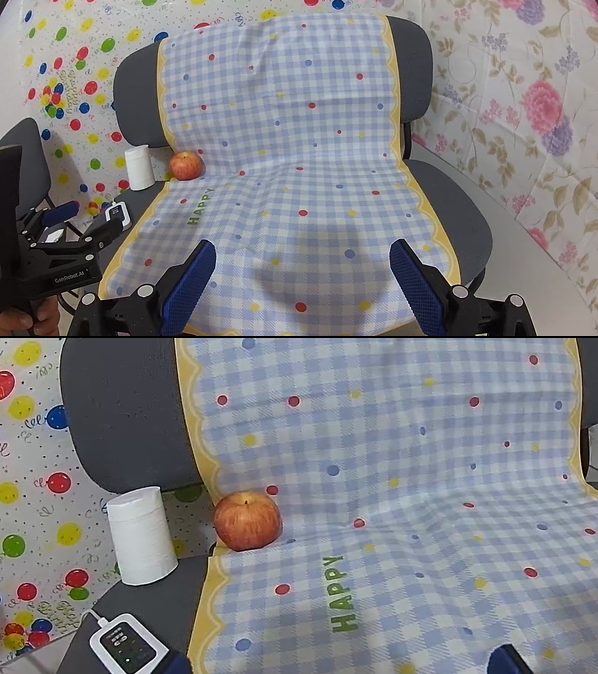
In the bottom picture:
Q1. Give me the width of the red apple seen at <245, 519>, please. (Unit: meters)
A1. 0.082

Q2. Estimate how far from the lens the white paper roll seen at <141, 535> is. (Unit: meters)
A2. 0.380

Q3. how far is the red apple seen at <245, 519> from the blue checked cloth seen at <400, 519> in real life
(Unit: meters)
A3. 0.201

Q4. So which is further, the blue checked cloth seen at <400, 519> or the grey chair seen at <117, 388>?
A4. blue checked cloth

